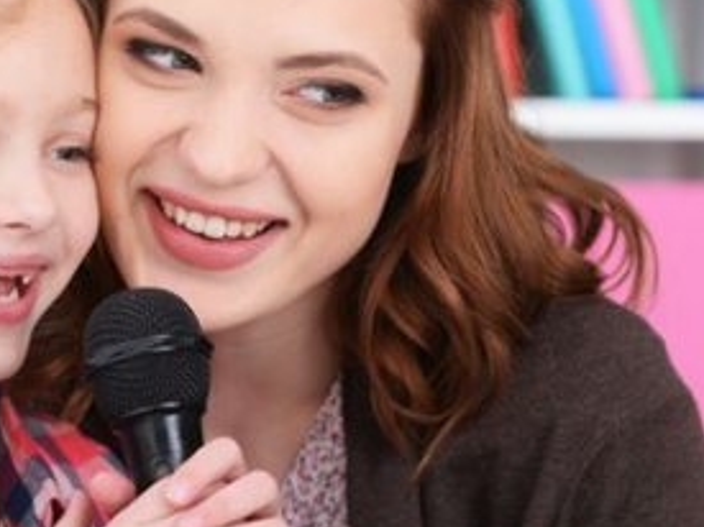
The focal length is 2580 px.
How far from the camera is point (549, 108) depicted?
7.26 feet

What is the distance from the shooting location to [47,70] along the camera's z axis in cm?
140

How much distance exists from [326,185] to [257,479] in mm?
326

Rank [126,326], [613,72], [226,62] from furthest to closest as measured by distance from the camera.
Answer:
[613,72] → [226,62] → [126,326]

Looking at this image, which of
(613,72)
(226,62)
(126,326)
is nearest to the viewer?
(126,326)

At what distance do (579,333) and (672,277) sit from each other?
0.61 meters

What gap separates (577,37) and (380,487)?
0.78 m

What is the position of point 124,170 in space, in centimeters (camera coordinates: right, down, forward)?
(-13, -5, 150)

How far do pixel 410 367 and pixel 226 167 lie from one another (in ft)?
0.69

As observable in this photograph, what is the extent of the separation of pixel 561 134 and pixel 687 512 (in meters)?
0.71

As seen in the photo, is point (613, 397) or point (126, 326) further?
point (613, 397)

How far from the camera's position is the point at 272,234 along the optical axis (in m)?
1.53

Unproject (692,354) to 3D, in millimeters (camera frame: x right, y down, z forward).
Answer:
(297, 79, 2247)

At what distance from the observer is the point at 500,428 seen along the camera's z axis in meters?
1.59

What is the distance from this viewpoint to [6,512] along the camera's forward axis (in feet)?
4.71

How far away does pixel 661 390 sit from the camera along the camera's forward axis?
1.62m

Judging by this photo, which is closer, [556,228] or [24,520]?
[24,520]

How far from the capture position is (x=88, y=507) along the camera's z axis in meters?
1.37

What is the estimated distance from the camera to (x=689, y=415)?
1624mm

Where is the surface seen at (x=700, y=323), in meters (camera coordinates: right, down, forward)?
(0.30, 0.05, 2.25)

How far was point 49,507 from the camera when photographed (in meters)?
1.42

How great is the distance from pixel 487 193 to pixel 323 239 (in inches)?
6.0
